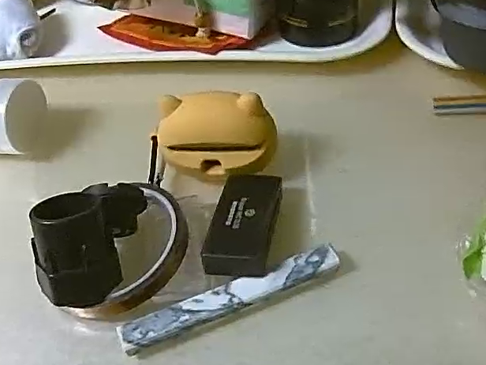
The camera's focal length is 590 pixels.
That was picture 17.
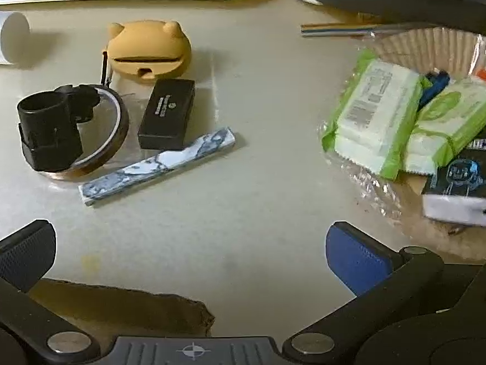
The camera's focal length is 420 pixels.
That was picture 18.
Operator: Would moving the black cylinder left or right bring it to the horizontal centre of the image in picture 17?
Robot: right
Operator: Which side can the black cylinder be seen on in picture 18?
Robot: left
